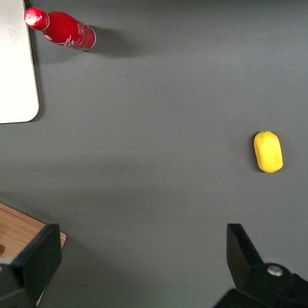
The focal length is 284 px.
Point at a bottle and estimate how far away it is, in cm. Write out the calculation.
Pixel: (61, 29)
Opposite edges: (54, 42), (65, 13)
Size in pixels = √((65 − 54)² + (42 − 13)²) = 31 px
Actual size ≈ 5.1 cm
Depth = focal length × actual size ÷ size in pixels = 284 × 5.1 ÷ 31 = 46.7 cm
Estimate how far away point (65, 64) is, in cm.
57.7
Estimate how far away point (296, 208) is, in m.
0.587
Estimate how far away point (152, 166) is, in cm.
59.8
